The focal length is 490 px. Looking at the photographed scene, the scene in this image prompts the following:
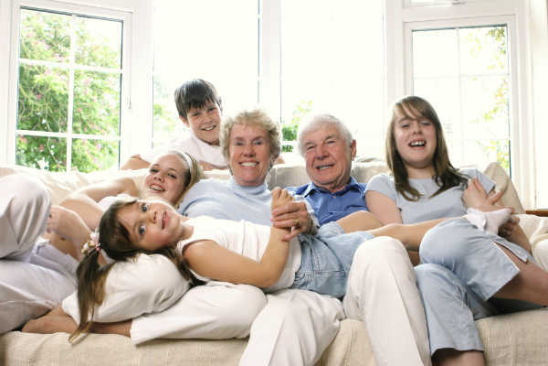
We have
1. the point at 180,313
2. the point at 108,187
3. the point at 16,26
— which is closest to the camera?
the point at 180,313

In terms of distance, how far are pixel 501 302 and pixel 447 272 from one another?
184 mm

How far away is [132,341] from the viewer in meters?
1.11

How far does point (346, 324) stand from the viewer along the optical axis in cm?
118

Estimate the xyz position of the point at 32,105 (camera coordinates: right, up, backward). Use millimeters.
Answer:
(-1642, 525, -3330)

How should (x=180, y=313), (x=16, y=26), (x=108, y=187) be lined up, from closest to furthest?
(x=180, y=313)
(x=108, y=187)
(x=16, y=26)

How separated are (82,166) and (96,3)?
1.14 metres

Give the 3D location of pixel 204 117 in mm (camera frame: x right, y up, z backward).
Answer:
(-335, 313, -2352)

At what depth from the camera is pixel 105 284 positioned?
1125mm

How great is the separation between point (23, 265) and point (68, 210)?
0.27m

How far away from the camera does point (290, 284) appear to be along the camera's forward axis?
51.7 inches

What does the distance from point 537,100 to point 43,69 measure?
11.2ft

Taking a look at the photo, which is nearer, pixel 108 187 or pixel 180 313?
pixel 180 313

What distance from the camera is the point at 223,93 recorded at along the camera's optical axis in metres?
3.70

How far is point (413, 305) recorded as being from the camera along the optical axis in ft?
3.50

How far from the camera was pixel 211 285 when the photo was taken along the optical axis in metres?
1.21

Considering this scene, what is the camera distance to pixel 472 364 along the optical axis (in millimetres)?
1047

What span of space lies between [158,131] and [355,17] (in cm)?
178

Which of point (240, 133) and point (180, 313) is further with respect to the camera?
point (240, 133)

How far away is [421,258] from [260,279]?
438 millimetres

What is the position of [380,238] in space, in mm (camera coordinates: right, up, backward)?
(261, -136, -1203)

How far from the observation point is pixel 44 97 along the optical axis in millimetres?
3344
